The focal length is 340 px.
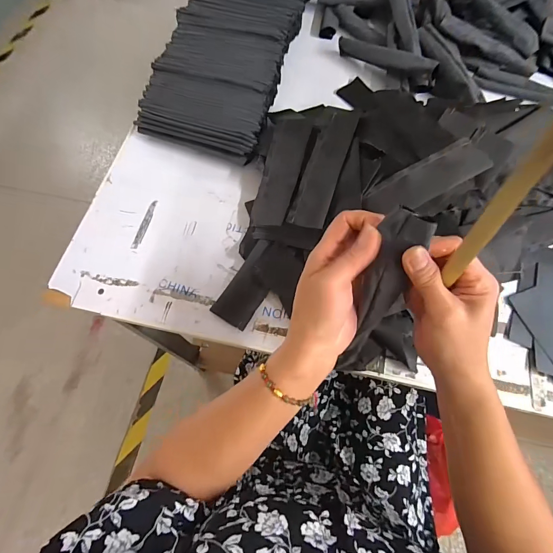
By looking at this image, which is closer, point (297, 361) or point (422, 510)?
point (297, 361)

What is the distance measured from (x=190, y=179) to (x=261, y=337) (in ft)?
0.873

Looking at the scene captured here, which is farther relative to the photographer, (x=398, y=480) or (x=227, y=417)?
(x=398, y=480)

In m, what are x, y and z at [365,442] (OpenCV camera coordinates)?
(0.137, 0.253, 0.517)

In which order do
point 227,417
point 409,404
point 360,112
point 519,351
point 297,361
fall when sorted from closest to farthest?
point 297,361 < point 227,417 < point 519,351 < point 360,112 < point 409,404

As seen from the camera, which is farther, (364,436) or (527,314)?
(364,436)

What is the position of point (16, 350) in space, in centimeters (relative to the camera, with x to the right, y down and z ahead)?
(-88.8, 25.2, 119.3)

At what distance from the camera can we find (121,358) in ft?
3.965

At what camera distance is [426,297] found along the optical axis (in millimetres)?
269

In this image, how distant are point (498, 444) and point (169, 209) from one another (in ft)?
1.558

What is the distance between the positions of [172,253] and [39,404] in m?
1.076

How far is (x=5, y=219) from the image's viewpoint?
178.9 cm

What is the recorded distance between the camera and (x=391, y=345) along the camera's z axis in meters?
0.391

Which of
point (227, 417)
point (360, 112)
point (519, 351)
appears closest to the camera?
point (227, 417)

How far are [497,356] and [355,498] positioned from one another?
0.257 m

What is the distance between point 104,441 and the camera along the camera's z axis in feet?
3.811

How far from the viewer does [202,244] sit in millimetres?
479

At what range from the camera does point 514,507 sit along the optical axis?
293 millimetres

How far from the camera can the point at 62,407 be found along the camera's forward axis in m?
1.150

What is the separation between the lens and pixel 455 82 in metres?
0.537

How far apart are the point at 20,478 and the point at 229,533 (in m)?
1.200

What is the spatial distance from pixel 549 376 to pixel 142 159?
62.7 cm

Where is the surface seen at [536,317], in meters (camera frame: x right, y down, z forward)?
(0.331, 0.051, 0.421)
